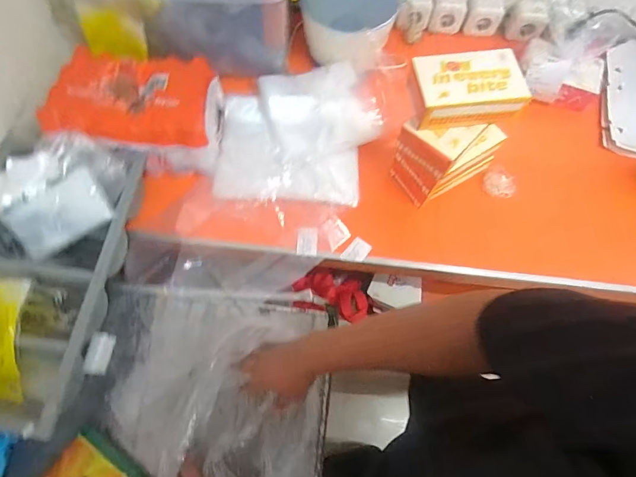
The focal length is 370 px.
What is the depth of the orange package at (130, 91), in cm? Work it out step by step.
Endpoints: (49, 90), (220, 107)
Physical span ≈ 35.2 cm
Span in pixels = √((220 - 49)² + (107 - 90)²) = 172 px
Depth = focal length × physical span / span in pixels = 370 × 35.2 / 172 = 75.7 cm
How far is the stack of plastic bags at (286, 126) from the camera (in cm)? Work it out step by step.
Endpoints: (222, 127), (382, 127)
Physical span ≈ 35.0 cm
Span in pixels = 382 - 222 = 160 px
Depth = focal length × physical span / span in pixels = 370 × 35.0 / 160 = 80.9 cm
